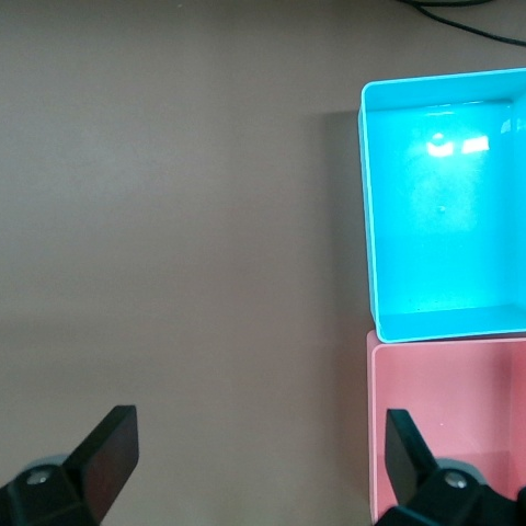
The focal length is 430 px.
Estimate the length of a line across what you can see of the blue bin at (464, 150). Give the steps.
True size ≈ 32.1 cm
Opposite edges: (459, 74), (477, 334)
Size in the image = √((477 − 459)² + (334 − 74)²) = 261 px
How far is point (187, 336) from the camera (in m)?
0.640
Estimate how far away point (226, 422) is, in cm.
65.4
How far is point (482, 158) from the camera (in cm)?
60.3
